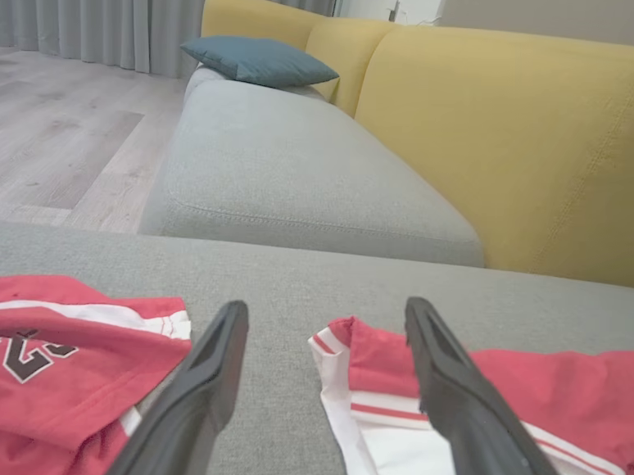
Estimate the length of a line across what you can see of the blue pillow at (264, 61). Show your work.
Real size ≈ 64.5 cm
Opposite edges: (182, 45), (337, 76)
Apparent size = √((337 − 182)² + (76 − 45)²) = 158 px
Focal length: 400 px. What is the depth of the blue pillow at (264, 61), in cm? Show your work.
Distance = focal length × real size ÷ apparent size = 400 × 64.5 ÷ 158 = 163.3 cm
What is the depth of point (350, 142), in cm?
95.6
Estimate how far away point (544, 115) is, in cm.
65.2
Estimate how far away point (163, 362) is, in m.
0.23
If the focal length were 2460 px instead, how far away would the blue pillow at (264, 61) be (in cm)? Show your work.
Distance = focal length × real size ÷ apparent size = 2460 × 64.5 ÷ 158 = 1004.2 cm
